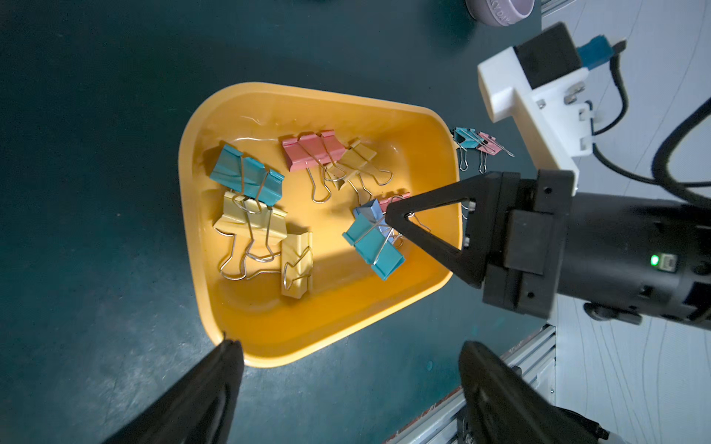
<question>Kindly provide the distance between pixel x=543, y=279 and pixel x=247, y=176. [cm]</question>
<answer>19.4 cm or so.</answer>
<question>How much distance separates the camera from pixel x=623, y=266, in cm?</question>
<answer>Roughly 11.8 cm from the viewpoint.</answer>
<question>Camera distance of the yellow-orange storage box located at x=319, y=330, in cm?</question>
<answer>That's 18.1 cm.</answer>
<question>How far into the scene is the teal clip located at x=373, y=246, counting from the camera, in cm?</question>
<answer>Close to 19.9 cm.</answer>
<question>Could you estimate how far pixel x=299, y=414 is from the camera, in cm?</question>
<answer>Close to 23.1 cm.</answer>
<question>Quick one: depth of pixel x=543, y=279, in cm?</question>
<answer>11.9 cm or so.</answer>
